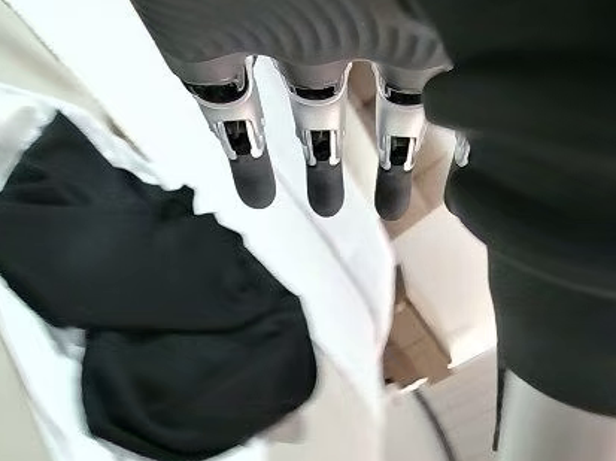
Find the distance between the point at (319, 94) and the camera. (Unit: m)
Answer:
about 0.153 m
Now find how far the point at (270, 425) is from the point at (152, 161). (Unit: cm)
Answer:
about 35.0 cm
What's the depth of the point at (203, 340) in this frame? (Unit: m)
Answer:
about 0.414 m
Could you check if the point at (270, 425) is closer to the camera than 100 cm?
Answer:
yes
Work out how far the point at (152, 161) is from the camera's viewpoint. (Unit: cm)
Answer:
about 60.4 cm
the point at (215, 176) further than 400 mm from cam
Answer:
yes
